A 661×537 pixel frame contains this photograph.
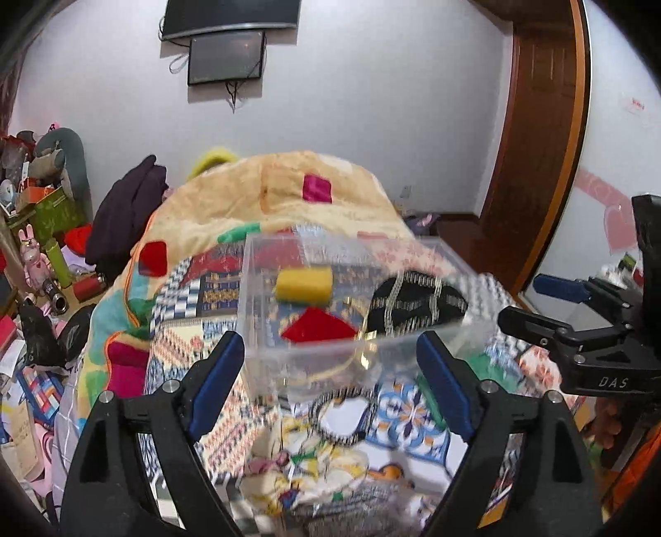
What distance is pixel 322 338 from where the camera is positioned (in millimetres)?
237

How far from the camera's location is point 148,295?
0.431 m

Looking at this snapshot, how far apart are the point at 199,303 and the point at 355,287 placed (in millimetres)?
205

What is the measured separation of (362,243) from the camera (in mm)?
313

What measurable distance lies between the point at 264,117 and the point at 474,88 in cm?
159.4

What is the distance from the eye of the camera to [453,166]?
1.768 m

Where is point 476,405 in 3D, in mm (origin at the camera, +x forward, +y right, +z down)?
(63, 47, 44)

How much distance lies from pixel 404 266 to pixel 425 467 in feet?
0.844

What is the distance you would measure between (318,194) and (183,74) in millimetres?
1142

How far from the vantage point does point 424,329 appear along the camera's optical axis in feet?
0.703

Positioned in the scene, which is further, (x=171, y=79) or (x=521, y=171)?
(x=521, y=171)

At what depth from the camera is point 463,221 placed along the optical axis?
2130mm

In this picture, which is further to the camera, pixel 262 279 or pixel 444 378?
pixel 262 279

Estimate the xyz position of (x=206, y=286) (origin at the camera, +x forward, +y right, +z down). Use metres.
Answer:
(0.312, -0.168, 0.026)

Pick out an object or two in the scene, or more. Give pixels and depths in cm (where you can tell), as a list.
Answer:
- yellow sponge [304,284]: 28.4 cm
- clear plastic box [265,347]
- wooden door [537,124]
- yellow blanket [256,198]: 62.3 cm

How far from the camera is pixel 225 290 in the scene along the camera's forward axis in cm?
31.3

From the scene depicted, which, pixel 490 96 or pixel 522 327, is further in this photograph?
pixel 490 96

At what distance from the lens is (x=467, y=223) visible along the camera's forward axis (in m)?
2.103
